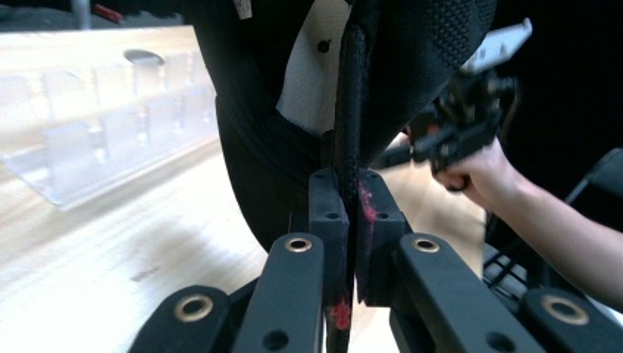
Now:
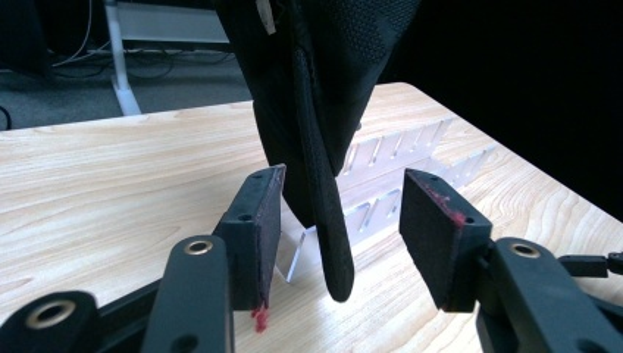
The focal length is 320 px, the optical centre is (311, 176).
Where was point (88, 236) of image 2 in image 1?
out of view
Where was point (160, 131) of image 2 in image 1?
out of view
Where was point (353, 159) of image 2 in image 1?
[134, 81]
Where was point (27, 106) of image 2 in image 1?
out of view
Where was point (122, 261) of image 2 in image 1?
out of view
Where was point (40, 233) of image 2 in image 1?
out of view
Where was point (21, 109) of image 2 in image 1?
out of view
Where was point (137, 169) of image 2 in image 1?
out of view
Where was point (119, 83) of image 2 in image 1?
out of view
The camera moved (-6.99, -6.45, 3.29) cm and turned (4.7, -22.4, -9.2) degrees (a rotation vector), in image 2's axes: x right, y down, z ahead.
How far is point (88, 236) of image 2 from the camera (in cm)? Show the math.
In image 1: out of view, so can't triangulate
Depth by eye: about 24.8 cm
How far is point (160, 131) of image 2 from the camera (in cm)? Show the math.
In image 1: out of view, so can't triangulate
Depth by eye: about 36.0 cm
